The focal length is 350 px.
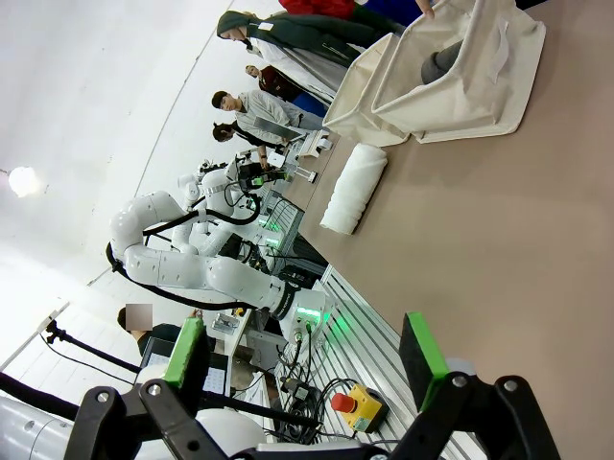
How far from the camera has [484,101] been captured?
380mm

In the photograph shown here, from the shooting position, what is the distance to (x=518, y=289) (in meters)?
0.316

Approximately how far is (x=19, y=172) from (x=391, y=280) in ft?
11.845

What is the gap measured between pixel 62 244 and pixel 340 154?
440.1 cm

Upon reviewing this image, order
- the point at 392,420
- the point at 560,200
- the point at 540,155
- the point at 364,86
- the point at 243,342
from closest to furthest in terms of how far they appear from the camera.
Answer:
1. the point at 560,200
2. the point at 540,155
3. the point at 392,420
4. the point at 364,86
5. the point at 243,342

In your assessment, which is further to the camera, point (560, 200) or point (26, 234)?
point (26, 234)

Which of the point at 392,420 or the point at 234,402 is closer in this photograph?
the point at 392,420

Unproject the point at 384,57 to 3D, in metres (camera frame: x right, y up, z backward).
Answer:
(0.159, 0.376, -0.646)

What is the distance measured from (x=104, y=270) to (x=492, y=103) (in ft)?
15.582

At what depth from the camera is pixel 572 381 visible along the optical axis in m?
0.214

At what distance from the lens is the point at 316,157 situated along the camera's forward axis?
2375mm

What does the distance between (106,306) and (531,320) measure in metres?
4.058

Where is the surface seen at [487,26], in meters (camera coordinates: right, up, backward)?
(0.243, 0.285, -0.363)

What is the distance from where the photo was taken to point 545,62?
0.365m

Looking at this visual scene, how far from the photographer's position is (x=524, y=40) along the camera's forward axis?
0.387 metres

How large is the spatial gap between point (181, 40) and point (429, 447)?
493.1 cm

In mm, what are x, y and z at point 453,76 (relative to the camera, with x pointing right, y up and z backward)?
(175, 194, -363)

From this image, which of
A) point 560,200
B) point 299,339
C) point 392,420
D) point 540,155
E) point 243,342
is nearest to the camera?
point 560,200

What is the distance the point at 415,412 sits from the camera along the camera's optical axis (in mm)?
555

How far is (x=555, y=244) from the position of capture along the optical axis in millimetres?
289

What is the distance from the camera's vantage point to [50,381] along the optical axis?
2.020m

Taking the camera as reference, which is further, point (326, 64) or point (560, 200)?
point (326, 64)

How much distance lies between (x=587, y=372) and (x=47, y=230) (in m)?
5.215
